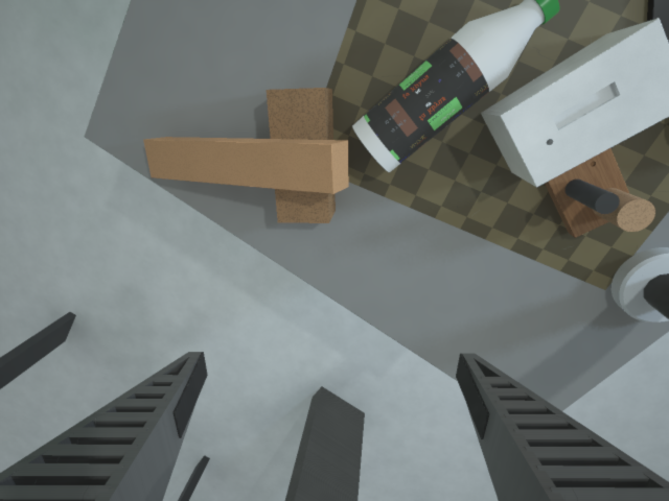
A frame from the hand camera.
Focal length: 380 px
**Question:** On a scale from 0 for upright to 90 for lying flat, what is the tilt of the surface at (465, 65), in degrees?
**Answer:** 82

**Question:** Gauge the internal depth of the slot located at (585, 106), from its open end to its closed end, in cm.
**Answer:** 0.5

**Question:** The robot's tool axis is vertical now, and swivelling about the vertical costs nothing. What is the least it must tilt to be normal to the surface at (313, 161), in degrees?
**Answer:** 19

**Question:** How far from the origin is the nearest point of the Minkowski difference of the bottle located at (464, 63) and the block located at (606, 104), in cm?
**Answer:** 1.7

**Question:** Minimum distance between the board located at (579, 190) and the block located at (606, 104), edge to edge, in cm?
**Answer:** 0.8

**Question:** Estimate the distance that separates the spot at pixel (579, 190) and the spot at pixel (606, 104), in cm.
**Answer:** 8.7

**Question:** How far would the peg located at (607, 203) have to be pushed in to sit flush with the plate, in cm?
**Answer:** 6.5

